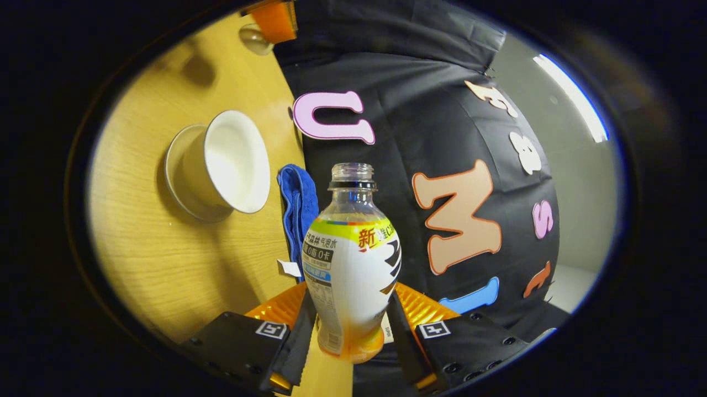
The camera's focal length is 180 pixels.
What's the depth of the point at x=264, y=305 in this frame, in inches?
3.1
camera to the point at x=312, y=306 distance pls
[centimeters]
9.4
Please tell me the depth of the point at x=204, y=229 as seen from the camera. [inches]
5.2
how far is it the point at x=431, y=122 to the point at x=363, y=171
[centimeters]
67.9
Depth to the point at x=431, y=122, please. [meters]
0.593
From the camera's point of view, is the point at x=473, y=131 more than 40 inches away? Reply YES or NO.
NO.
